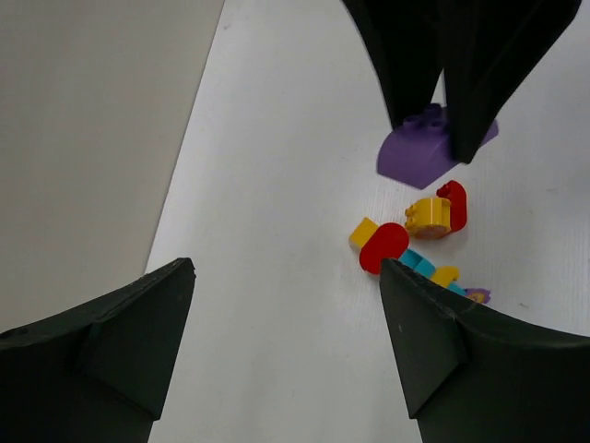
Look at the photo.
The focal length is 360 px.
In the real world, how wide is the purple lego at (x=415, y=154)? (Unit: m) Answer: Around 0.038 m.
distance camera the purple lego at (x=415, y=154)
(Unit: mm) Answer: Around 180 mm.
